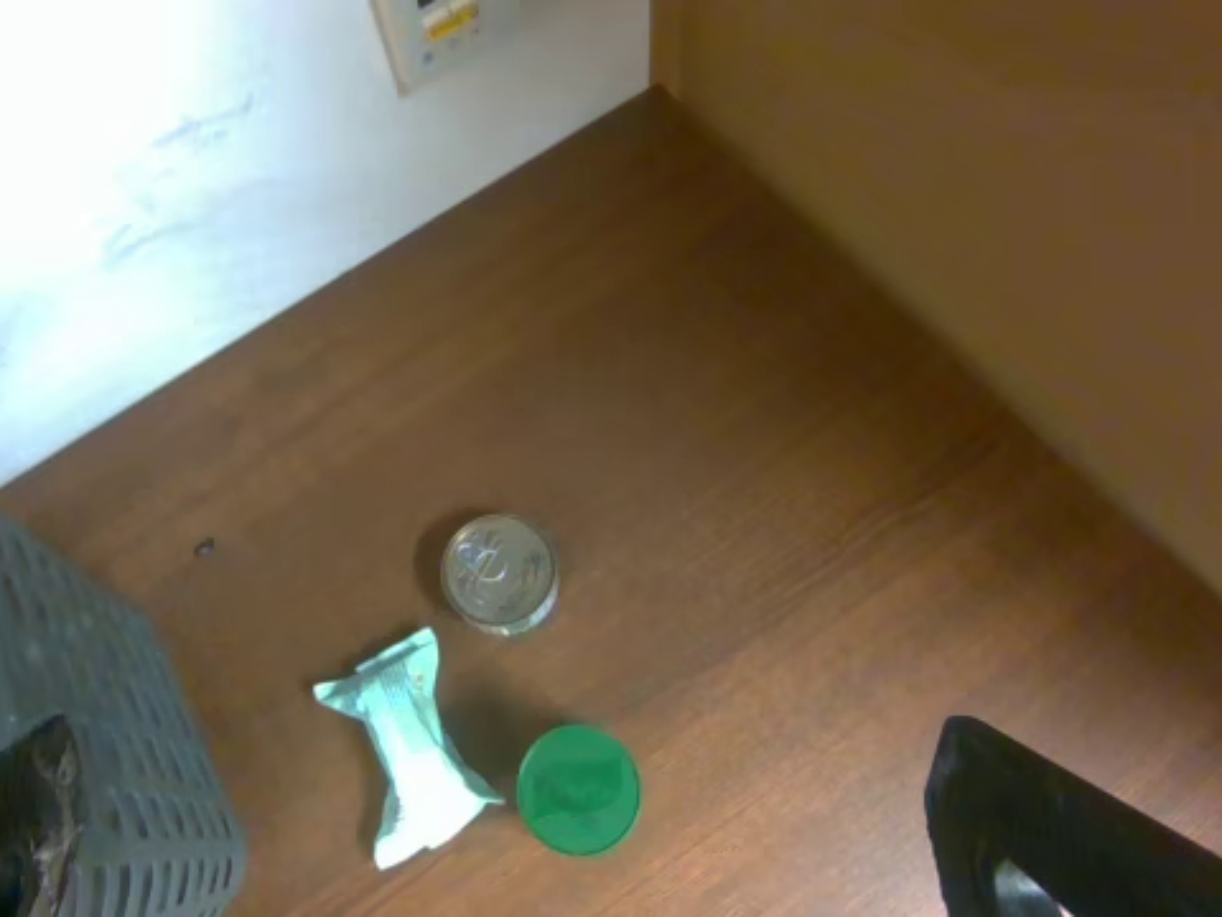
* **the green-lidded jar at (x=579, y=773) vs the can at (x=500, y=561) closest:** the green-lidded jar
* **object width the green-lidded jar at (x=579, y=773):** 64 millimetres
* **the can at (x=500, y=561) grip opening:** 73 millimetres
